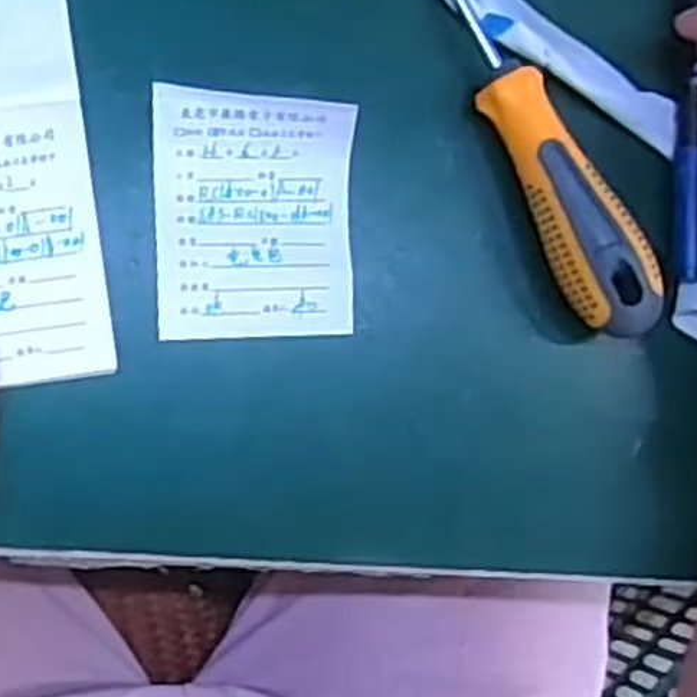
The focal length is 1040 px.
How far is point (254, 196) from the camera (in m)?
0.328
